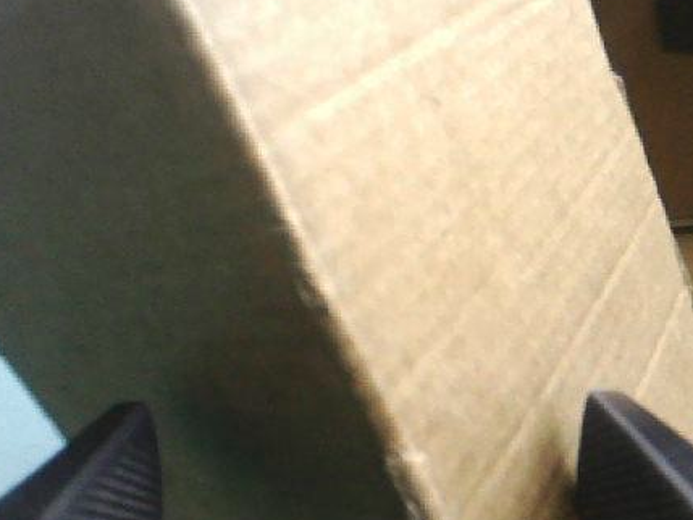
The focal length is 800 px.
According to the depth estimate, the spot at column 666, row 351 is 169 mm from the camera.
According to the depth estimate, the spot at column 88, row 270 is 121 mm from the camera.
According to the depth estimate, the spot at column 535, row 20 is 146 mm from the camera.
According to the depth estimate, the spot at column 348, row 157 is 96 mm from the camera.
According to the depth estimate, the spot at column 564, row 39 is 155 mm from the camera.
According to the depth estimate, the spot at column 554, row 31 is 152 mm from the camera.
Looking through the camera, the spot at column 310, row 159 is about 91 mm away.
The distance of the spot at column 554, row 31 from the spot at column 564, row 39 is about 4 mm.
